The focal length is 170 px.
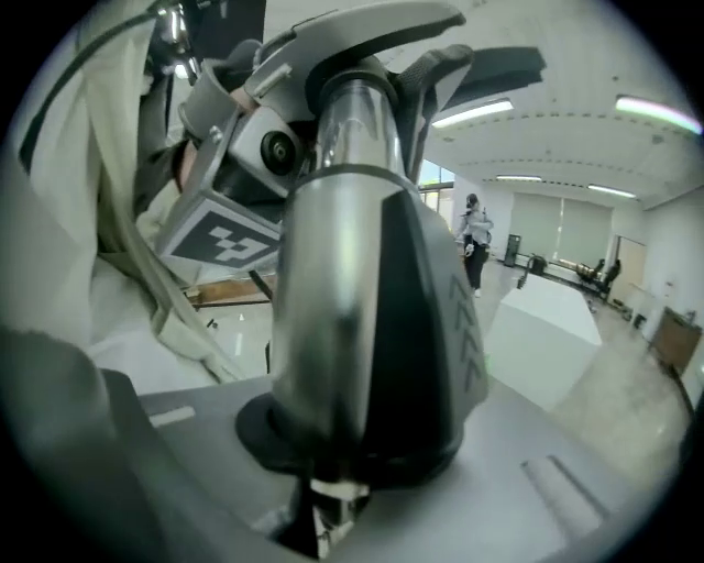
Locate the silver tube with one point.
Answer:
(334, 253)

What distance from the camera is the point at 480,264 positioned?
6.918 ft
